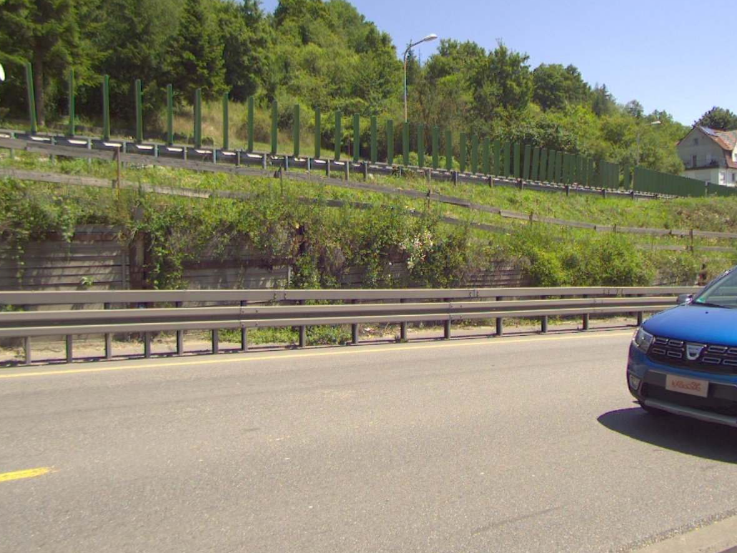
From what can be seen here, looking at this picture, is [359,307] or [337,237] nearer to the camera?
[359,307]

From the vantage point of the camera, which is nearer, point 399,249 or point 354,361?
point 354,361

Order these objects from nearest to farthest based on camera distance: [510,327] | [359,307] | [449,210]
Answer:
[359,307] → [510,327] → [449,210]

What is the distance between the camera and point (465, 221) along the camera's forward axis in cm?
1397

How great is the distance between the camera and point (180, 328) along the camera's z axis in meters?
10.3

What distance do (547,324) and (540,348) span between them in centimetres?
389

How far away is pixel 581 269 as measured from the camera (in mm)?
16031

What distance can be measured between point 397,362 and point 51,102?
112ft

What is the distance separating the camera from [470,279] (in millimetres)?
14246

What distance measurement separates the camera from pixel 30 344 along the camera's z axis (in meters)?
8.91

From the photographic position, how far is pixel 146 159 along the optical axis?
10366 millimetres

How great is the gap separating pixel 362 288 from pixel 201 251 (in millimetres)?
2854

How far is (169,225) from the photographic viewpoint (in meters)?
10.2

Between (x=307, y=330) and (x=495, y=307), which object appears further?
(x=495, y=307)

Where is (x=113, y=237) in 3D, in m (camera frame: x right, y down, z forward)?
(-4.09, -0.61, 9.75)

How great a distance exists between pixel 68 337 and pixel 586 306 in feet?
33.3

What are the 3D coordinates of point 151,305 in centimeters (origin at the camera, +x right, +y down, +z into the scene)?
(-360, 46, 1011)

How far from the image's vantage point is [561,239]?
16.2m

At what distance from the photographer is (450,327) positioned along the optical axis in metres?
12.6

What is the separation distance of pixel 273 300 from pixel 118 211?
3.13m

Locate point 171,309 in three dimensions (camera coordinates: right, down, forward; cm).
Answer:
(-280, 45, 870)

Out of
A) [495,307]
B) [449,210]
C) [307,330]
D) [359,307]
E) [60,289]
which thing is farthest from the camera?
[449,210]

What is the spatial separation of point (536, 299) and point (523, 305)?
15.5 inches
